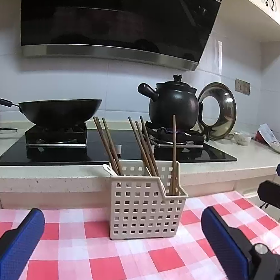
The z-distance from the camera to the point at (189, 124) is 0.743 meters.
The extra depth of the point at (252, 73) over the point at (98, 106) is 0.598 meters.
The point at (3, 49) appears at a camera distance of 0.718 meters.
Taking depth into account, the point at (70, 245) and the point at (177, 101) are 0.592 meters apart.
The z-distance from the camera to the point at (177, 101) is 0.703 meters.
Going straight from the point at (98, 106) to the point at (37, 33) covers 0.464 meters.
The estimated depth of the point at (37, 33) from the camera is 0.654 meters.
